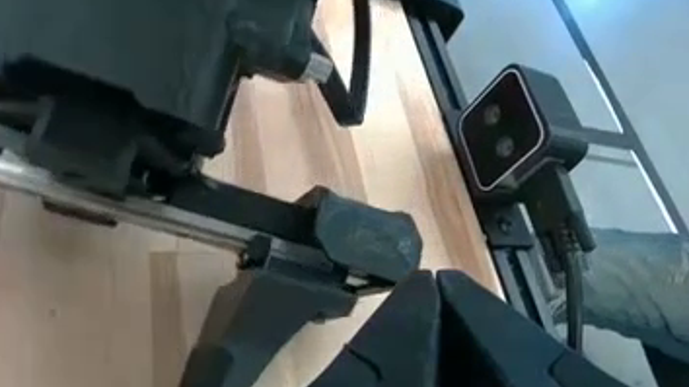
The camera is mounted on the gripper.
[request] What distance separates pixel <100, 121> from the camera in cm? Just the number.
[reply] 15
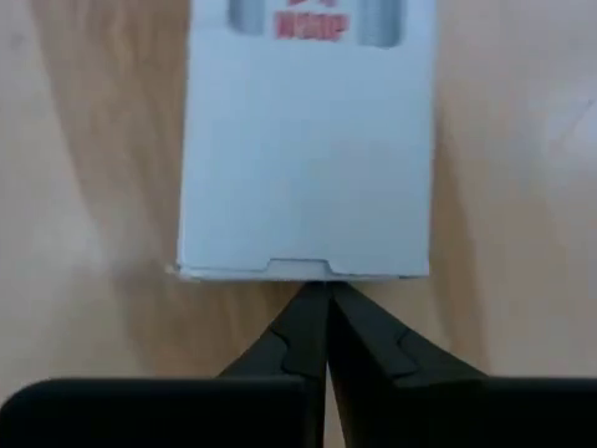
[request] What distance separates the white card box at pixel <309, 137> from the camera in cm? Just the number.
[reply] 9
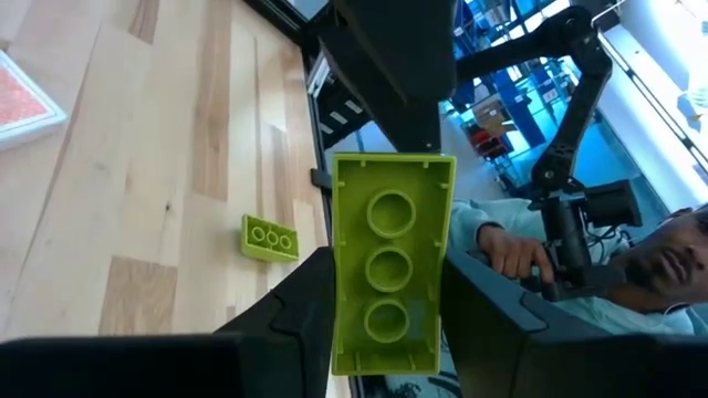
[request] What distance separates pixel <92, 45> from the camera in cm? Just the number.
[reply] 31
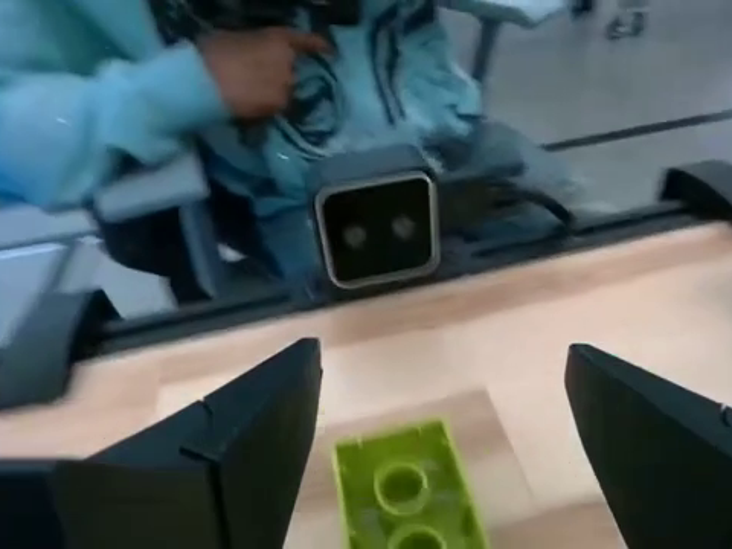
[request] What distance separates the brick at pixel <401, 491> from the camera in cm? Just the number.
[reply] 12
